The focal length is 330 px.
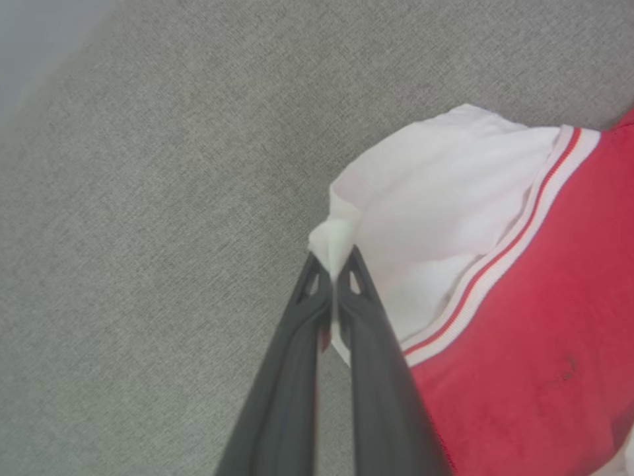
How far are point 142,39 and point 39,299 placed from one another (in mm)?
159

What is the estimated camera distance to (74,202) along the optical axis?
0.626 ft

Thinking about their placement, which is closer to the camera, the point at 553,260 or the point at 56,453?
the point at 553,260

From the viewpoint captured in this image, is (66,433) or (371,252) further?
(66,433)

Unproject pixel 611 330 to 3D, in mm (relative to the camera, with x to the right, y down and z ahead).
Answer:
(153, 49, 149)

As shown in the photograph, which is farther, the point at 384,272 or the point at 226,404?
the point at 226,404

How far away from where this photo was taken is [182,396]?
0.608ft

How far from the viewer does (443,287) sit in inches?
6.09

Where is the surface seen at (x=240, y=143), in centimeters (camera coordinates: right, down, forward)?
(-3.9, -5.0, 17.2)

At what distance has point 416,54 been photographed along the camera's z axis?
0.512ft

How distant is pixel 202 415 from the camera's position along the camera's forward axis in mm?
184

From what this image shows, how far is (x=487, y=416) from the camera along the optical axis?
158 mm

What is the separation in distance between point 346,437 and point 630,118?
0.23 metres

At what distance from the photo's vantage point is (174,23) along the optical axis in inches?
7.03

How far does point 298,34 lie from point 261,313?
0.485 feet

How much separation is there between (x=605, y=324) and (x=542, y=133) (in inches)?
4.11

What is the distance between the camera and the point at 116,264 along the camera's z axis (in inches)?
7.36

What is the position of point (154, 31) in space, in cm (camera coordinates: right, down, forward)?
(-9.0, -11.5, 18.1)

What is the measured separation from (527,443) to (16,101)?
0.35 metres

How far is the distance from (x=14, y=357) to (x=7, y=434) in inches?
1.98

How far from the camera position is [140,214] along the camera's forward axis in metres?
0.18
